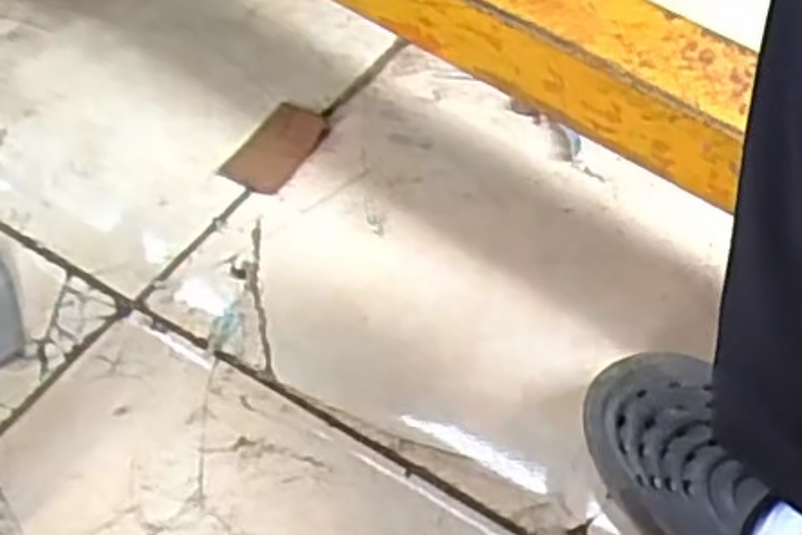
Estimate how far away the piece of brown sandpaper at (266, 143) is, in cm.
81.0
